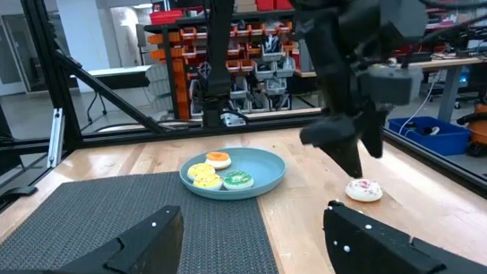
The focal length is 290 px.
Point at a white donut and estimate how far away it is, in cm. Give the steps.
Pixel: (363, 191)
Edges: (346, 190), (381, 190)
Size in pixels = 381 - 346 = 35 px
Physical size ≈ 4.7 cm
Depth = focal length * physical size / size in pixels = 290 * 4.7 / 35 = 38.9 cm
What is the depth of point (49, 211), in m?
0.448
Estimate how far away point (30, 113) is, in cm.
372.9
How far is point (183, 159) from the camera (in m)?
0.601
